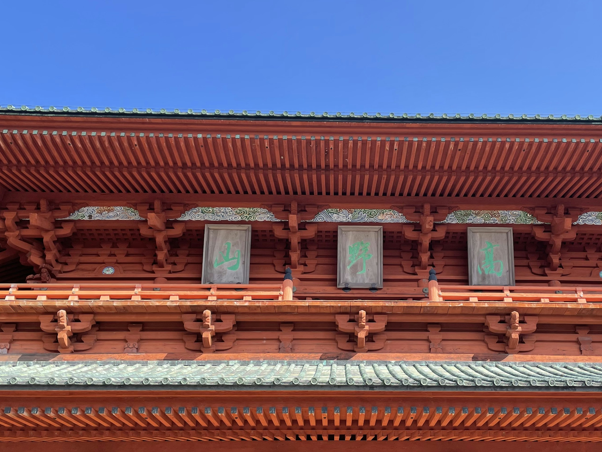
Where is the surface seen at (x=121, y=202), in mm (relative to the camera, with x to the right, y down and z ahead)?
(-3622, -466, 12630)

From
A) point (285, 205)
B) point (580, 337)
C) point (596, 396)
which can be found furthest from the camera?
point (285, 205)

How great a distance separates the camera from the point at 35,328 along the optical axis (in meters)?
11.3

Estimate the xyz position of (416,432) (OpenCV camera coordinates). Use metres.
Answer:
(1.49, 2.68, 7.69)

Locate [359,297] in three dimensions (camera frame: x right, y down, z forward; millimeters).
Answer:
(1139, 1398, 11705)

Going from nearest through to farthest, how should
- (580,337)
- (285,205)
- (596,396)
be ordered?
1. (596,396)
2. (580,337)
3. (285,205)

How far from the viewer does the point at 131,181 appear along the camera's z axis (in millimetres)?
12295

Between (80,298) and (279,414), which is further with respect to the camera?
(80,298)

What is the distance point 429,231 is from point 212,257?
14.5 ft

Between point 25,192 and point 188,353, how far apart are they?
493 centimetres

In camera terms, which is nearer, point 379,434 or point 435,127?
point 379,434

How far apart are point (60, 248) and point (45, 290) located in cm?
144

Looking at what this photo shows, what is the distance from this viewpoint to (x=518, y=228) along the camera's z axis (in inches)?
477

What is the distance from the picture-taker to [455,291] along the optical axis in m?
11.4

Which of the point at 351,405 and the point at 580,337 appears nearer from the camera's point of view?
the point at 351,405

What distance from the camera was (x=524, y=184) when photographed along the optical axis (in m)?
11.8

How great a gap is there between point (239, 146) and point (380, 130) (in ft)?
8.63

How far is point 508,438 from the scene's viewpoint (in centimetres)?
777

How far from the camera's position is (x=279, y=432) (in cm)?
778

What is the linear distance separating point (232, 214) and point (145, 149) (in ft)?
6.94

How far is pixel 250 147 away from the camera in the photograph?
11472 mm

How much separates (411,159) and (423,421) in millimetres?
5523

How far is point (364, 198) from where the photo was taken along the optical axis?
1233 cm
